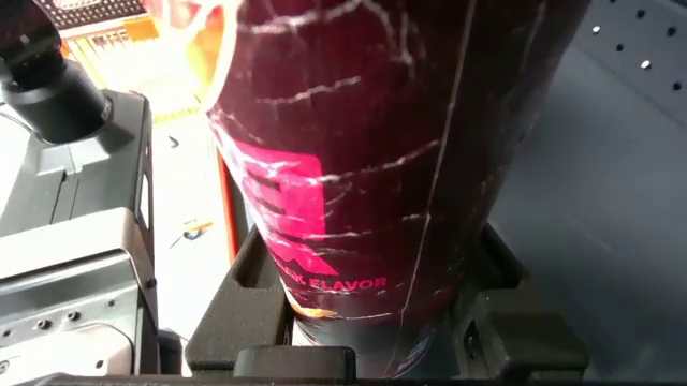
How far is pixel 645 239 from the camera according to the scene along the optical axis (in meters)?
0.192

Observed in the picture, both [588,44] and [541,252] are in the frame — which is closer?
[541,252]

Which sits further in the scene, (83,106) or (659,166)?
(83,106)

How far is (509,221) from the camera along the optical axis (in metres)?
0.203

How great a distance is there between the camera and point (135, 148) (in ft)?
1.337

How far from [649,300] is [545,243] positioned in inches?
2.04

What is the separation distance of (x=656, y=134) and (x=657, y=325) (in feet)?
0.441

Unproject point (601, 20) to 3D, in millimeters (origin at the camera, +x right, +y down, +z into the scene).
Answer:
(205, -136, 275)

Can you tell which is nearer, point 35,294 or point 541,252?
point 541,252

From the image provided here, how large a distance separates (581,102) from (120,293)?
0.415 m

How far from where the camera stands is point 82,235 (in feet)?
1.069

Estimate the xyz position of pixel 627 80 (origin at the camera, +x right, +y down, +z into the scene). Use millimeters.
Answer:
(211, -83, 258)

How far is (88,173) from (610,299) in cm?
47.2

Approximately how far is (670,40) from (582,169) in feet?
0.357

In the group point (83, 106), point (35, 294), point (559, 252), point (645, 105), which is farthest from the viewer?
point (83, 106)

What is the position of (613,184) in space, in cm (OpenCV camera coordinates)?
(16.6, -0.5, 21.4)

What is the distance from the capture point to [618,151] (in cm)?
22.7

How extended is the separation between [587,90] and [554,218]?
0.412 ft

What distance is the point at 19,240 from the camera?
0.320 m

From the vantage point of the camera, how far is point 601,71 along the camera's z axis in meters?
0.273

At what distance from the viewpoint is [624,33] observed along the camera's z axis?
0.850 feet

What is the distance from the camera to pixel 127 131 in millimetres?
418

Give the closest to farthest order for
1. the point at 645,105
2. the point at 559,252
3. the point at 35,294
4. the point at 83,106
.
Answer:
the point at 559,252, the point at 645,105, the point at 35,294, the point at 83,106
